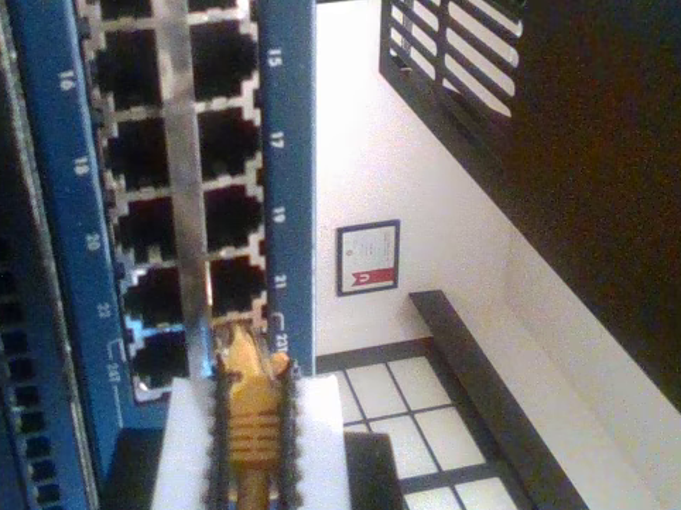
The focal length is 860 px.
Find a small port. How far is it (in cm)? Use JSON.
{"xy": [222, 51], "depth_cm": 13.3}
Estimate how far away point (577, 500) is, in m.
2.602
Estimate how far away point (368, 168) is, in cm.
298.4
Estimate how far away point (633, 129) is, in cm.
31.5
